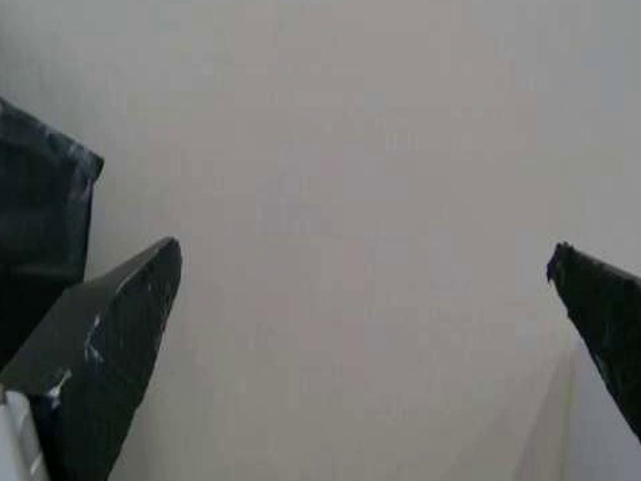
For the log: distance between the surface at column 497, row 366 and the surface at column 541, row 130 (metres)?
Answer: ~0.192 meters
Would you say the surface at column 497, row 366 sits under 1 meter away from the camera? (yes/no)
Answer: Yes
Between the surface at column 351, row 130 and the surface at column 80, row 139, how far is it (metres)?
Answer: That's roughly 0.256 meters.
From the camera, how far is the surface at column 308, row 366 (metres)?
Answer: Approximately 0.446 meters.
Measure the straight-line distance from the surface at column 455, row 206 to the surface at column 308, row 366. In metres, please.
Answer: Approximately 0.195 meters.
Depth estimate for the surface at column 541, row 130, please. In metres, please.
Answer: The camera is 0.455 meters from the surface at column 541, row 130.
